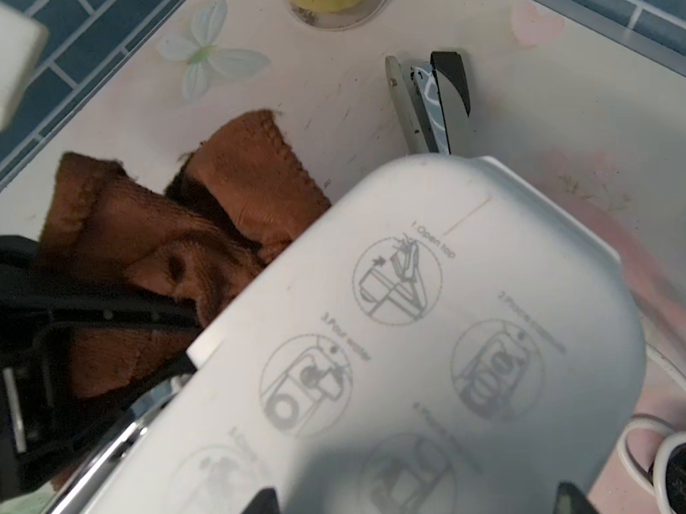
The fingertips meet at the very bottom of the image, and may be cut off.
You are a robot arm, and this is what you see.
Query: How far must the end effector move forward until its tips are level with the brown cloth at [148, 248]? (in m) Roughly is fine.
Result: 0.06 metres
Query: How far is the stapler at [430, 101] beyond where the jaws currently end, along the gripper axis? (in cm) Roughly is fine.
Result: 34 centimetres
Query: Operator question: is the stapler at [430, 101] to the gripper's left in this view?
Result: no
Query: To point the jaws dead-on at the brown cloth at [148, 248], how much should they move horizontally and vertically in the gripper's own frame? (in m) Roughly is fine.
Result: 0.08 metres to the left, then 0.03 metres up
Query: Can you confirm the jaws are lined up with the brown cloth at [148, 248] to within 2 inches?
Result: no
